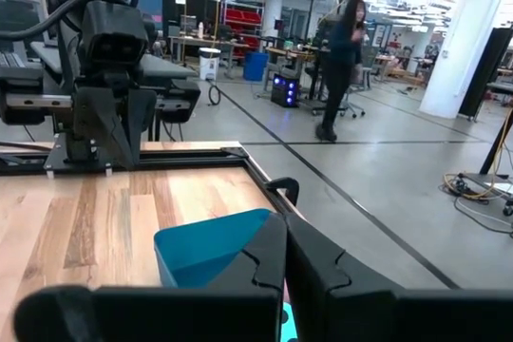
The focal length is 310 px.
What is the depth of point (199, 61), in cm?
548.5
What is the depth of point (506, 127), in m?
2.63
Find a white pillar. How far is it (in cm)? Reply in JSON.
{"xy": [469, 28], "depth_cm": 460.3}
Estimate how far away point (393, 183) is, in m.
2.86
